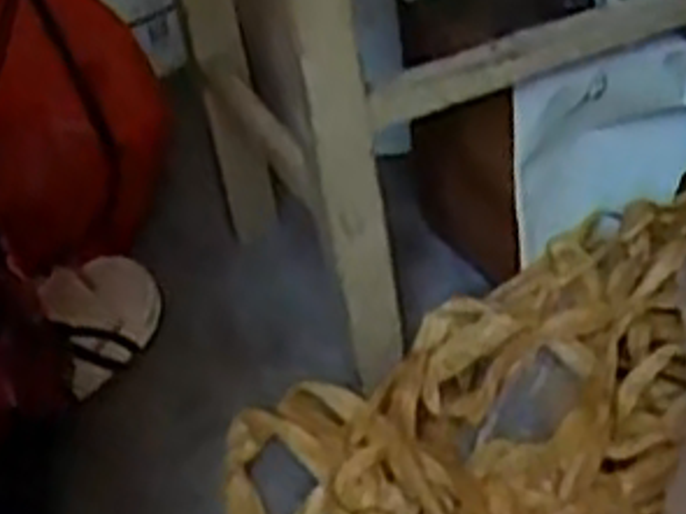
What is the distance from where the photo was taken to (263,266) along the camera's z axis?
109.8 cm

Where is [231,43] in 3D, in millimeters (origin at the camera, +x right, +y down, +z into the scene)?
(-80, -154, 956)

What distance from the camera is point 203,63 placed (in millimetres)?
982

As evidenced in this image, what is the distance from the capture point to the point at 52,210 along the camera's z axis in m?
0.98

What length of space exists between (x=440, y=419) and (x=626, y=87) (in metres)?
0.27

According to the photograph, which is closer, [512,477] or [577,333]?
[512,477]

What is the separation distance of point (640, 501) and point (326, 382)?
0.849ft

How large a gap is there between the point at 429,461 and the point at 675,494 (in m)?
0.17

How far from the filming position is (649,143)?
1017 mm

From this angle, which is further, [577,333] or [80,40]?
[80,40]

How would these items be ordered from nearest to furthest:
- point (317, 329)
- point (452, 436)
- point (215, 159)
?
point (452, 436)
point (317, 329)
point (215, 159)

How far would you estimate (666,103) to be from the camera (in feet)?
3.22

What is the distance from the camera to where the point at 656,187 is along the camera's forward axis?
1.07 metres

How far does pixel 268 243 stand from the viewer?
1102mm

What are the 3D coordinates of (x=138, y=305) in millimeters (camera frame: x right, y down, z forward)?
(-157, 37, 1040)

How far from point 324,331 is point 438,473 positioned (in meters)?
0.19

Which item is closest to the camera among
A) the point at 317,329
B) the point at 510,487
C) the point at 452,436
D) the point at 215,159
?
the point at 510,487

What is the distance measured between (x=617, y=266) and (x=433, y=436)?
0.17m

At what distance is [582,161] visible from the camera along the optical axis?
1.01 meters

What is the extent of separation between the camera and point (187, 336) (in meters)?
1.01

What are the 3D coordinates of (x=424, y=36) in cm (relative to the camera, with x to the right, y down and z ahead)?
(5.8, -15.9, 94.5)

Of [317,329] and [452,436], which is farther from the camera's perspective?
[317,329]

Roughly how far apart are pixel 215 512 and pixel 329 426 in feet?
0.31
